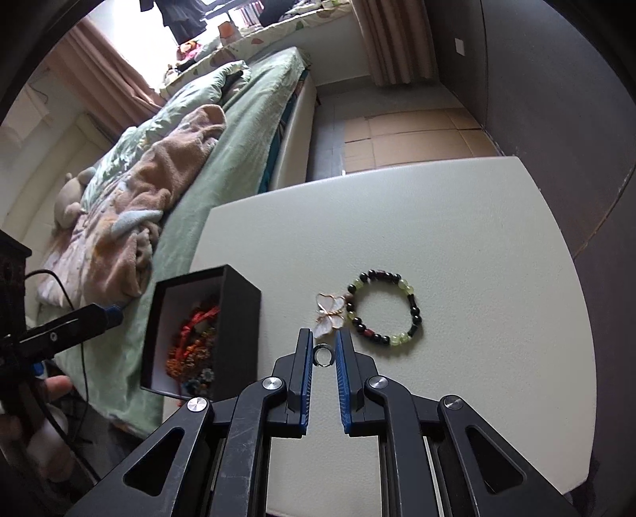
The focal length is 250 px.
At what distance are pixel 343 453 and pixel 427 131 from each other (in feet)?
3.915

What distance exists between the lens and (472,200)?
0.209 m

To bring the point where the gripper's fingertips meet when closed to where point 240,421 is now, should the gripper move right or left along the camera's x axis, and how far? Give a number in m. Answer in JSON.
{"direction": "left", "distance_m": 0.025}

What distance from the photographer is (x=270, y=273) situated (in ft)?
0.828

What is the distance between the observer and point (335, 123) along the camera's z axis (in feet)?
3.768

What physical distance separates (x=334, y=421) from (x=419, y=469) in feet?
0.466

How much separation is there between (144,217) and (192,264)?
174 mm

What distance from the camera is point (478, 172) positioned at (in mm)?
219

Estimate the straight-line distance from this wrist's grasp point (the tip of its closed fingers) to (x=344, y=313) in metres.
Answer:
0.079

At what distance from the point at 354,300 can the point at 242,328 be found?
3.95 inches

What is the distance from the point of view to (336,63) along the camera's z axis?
1.149 meters

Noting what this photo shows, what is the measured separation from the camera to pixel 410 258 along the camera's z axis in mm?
208

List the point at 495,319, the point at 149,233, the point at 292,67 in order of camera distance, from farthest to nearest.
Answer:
1. the point at 292,67
2. the point at 149,233
3. the point at 495,319

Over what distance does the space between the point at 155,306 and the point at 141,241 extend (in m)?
0.197

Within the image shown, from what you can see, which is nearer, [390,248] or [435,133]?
[390,248]

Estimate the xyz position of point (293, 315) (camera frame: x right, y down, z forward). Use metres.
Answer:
(-0.026, 0.038, 0.223)

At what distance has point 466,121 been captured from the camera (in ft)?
2.846

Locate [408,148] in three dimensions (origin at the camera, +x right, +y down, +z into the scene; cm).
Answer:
(36.6, -53.1, 89.4)

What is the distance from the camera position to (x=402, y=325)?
18.6 centimetres

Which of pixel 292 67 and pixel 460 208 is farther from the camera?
pixel 292 67

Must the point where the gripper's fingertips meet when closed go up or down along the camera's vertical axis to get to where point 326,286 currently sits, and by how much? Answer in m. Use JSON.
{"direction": "up", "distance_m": 0.025}

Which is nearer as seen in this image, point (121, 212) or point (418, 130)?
point (121, 212)

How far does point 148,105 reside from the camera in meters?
1.175

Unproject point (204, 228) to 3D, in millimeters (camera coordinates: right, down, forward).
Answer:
(-175, -68, 332)

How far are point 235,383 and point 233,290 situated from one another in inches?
3.09

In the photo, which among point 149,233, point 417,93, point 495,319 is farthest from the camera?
point 417,93

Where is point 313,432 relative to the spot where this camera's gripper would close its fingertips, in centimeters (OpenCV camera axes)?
(-0.8, 9.1, 3.8)
